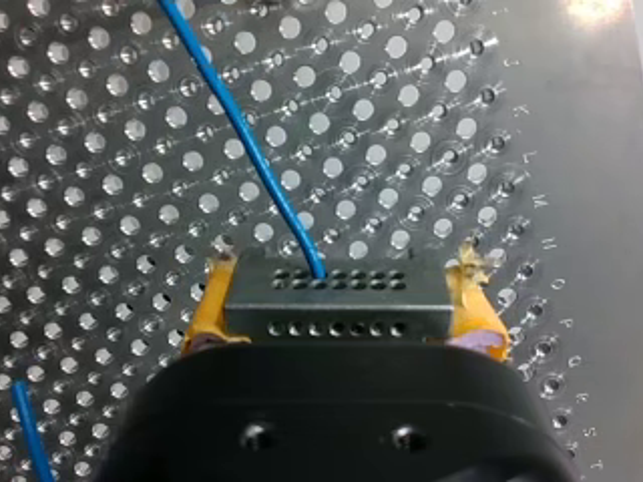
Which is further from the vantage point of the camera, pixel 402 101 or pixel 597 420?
pixel 597 420

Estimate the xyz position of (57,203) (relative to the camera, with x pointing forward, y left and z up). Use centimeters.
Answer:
(28.6, 12.2, 1.7)

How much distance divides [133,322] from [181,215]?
6.1 centimetres

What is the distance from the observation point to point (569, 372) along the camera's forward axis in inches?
12.36

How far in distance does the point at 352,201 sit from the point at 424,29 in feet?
0.258

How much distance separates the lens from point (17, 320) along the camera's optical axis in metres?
0.306

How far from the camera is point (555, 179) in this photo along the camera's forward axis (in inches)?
11.00

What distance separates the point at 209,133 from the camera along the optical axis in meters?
0.272

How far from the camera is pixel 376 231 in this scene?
0.913 ft

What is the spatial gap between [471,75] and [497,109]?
0.019 m

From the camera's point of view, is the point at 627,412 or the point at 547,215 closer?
the point at 547,215

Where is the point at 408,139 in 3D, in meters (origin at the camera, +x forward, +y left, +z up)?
(0.265, -0.038, 0.044)

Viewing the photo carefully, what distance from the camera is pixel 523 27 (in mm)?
262

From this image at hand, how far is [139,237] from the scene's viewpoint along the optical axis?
287 millimetres

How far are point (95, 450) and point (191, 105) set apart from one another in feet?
0.633

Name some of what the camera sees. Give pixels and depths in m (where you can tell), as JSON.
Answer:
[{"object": "perforated counter", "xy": [63, 151], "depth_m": 0.281}, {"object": "blue cable", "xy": [244, 129]}]

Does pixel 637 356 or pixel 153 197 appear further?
pixel 637 356

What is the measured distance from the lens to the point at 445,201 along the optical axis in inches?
10.74
